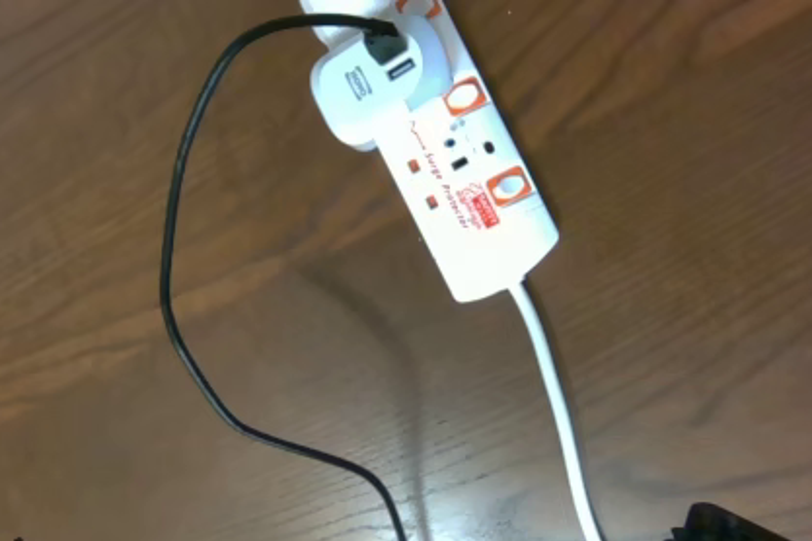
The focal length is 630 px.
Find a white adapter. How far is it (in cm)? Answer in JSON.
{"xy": [404, 98], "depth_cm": 31.7}
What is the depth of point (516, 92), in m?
0.36
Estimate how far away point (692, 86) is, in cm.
33.6
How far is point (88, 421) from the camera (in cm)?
45.2
